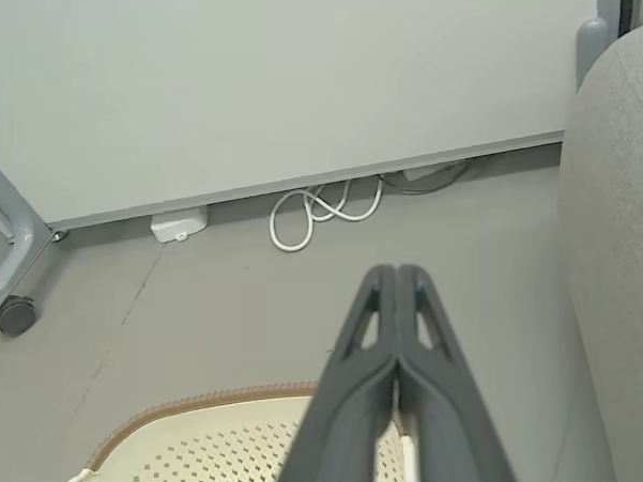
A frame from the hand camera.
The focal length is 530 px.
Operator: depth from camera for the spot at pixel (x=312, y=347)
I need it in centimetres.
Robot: Roughly 69.5 cm from the viewpoint.
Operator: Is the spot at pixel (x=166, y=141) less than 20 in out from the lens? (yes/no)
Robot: No.
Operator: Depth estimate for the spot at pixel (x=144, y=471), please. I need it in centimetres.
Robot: 50.8 cm or so.
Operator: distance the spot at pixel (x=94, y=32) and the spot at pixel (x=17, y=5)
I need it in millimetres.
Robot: It's about 97 mm.
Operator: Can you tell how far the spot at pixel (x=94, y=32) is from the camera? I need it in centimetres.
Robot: The camera is 73.9 cm from the spot at pixel (x=94, y=32).
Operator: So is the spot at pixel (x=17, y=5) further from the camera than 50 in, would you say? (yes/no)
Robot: No.
